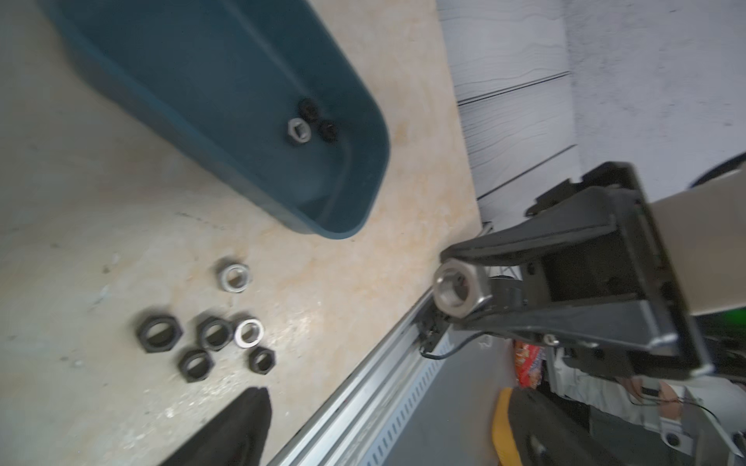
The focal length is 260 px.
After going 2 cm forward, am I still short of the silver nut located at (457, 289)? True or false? true
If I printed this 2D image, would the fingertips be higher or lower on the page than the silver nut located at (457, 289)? lower
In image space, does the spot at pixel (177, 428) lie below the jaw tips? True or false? true
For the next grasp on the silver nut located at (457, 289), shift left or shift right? right
